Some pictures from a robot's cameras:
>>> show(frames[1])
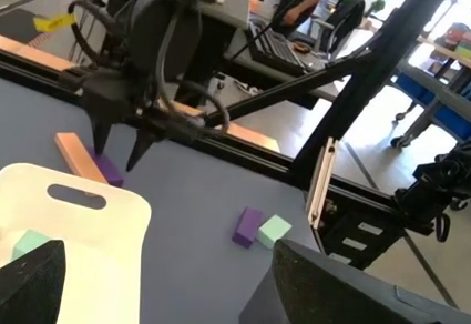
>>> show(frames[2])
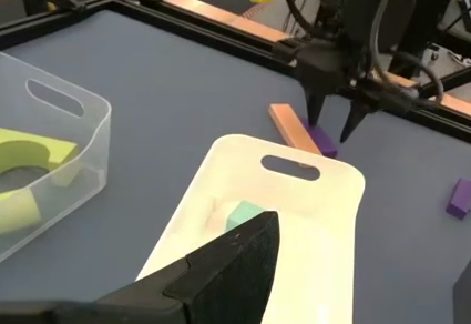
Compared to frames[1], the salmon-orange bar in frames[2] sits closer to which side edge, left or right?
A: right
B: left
A

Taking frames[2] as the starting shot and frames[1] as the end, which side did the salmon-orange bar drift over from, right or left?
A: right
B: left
A

